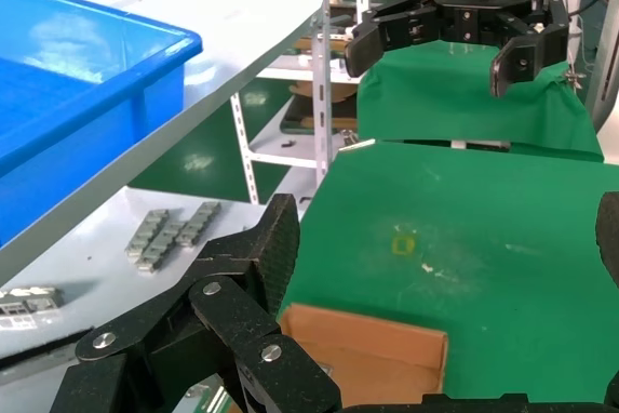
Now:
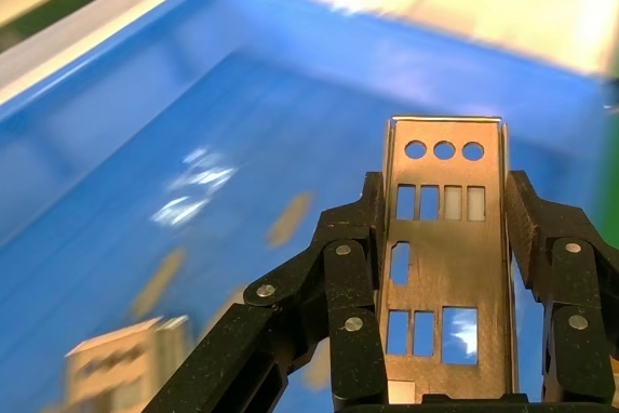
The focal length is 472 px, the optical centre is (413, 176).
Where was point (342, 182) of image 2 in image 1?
out of view
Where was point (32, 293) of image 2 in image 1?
out of view
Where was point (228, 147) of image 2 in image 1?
out of view
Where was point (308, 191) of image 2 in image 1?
out of view
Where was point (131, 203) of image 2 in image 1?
out of view
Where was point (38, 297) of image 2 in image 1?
out of view
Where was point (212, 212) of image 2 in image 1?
out of view
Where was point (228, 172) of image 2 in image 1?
out of view
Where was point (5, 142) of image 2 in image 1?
out of view
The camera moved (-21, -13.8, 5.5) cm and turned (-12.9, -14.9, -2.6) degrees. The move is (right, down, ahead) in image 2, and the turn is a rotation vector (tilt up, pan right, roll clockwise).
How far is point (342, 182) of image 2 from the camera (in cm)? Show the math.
Same point in image 1: out of view, so can't triangulate
Estimated depth: about 30.9 cm
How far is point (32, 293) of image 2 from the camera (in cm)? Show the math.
Same point in image 1: out of view, so can't triangulate
Estimated depth: about 25.6 cm
